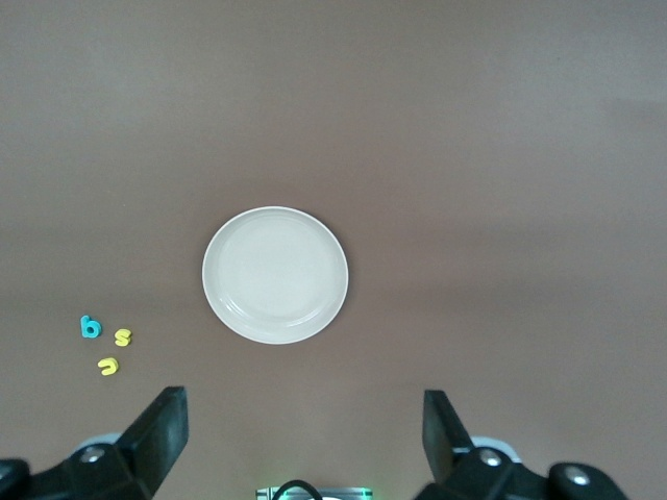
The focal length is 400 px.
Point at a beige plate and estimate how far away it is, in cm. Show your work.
Pixel: (276, 275)
Opposite edges: (201, 275), (348, 275)
Apparent size = 348 - 201 = 147 px
True size ≈ 20.0 cm
Distance = focal length * true size / apparent size = 400 * 20.0 / 147 = 54.4 cm
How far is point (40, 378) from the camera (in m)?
0.61
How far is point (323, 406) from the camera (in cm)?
63.4
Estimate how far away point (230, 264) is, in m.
0.56
